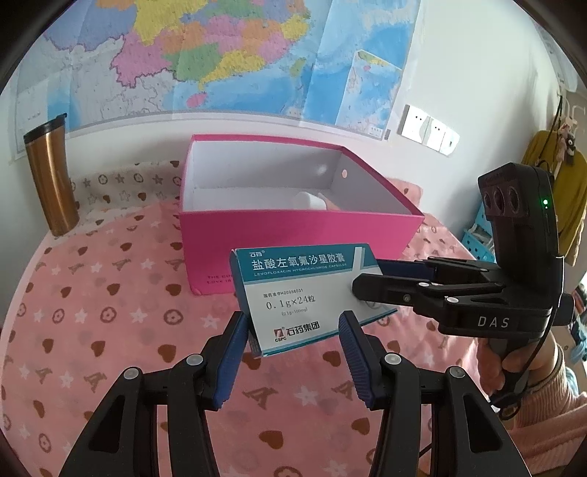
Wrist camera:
The open pink box at [294, 235] closer than 10 cm to the lens? Don't guess: give none if it isn't shown.
Answer:
No.
Locate a pink patterned bed and estimate the distance from the camera (cm). Don't guess: give none if it isn't shown.
Answer:
[110, 330], 16.3 cm
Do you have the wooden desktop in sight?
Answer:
No.
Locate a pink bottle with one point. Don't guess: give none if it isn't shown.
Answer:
none
